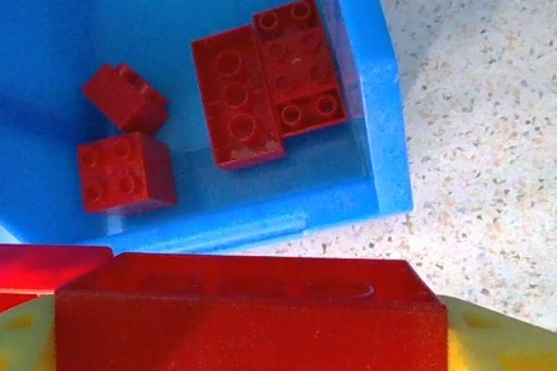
**Question:** In this image, is the red lego @ (x=127, y=173) narrower than 0.02 metres?
(A) No (B) Yes
**Answer:** A

**Question:** What's the depth to the red lego @ (x=127, y=173)?
(A) 0.224 metres (B) 0.593 metres (C) 0.364 metres (D) 0.138 metres
**Answer:** A

**Question:** Please estimate how far the long red plastic brick @ (x=283, y=339) lies from the red lego @ (x=127, y=173).
(A) 0.568 metres (B) 0.307 metres (C) 0.166 metres (D) 0.090 metres
**Answer:** C

